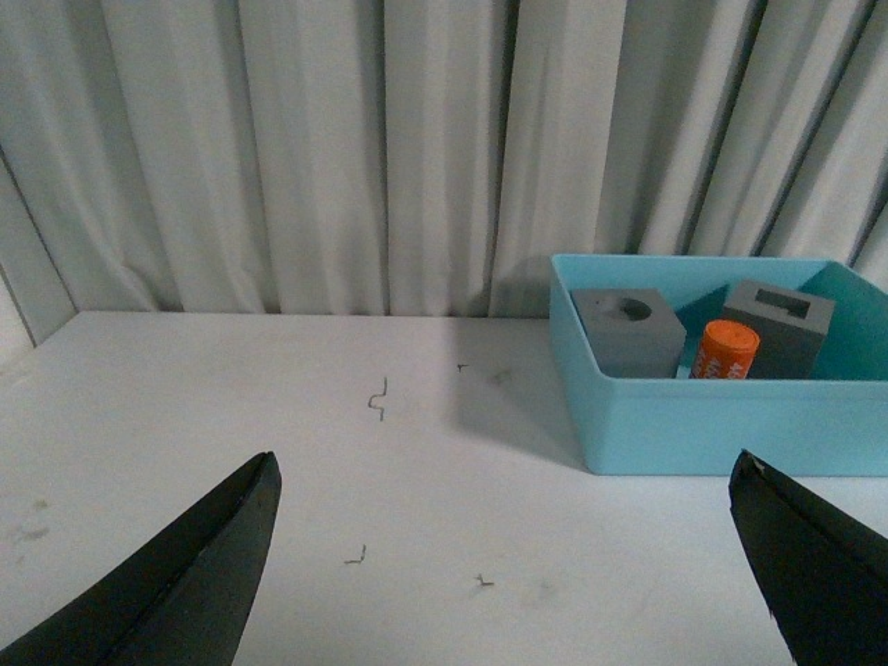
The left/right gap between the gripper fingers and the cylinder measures 23.2 centimetres to the right.
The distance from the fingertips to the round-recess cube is 42.4 centimetres.
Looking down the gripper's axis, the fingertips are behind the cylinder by 32.6 centimetres.
